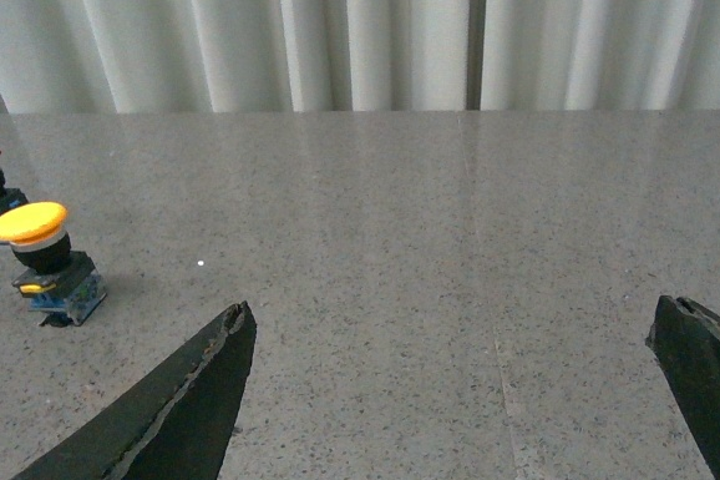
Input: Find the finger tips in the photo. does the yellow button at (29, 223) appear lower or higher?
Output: Higher
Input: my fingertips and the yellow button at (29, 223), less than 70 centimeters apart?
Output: Yes
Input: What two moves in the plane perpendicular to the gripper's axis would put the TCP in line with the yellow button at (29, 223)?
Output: 23.0 centimeters left and 8.8 centimeters down
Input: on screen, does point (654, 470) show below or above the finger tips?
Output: Below
